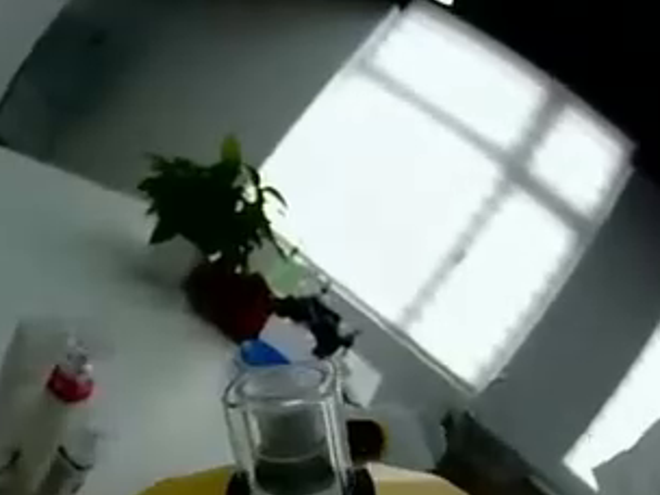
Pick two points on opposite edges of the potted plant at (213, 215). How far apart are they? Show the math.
Physical size ≈ 44.9 cm
Opposite edges: (175, 157), (272, 305)
Size in the image = √((272 − 175)² + (305 − 157)²) = 177 px
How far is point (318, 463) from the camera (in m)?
0.094
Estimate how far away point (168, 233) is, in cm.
100.5
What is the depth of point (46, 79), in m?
2.800
